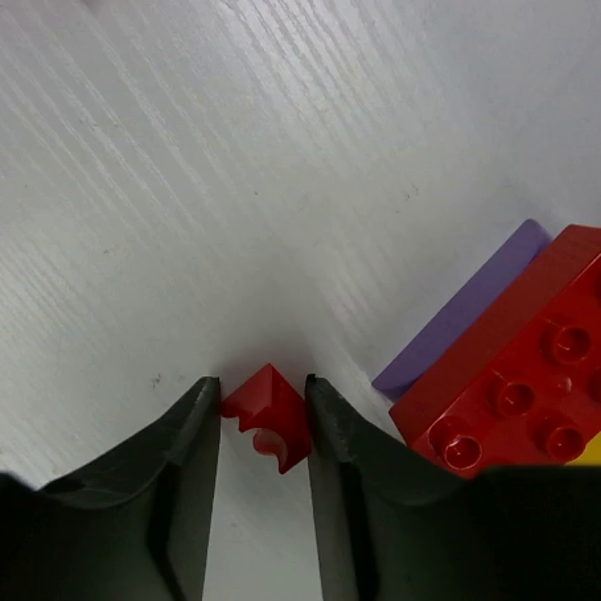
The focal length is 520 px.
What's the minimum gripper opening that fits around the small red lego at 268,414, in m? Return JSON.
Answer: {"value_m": 0.017}
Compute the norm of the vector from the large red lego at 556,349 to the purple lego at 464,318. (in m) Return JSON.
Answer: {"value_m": 0.028}
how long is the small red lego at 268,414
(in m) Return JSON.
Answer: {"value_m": 0.027}
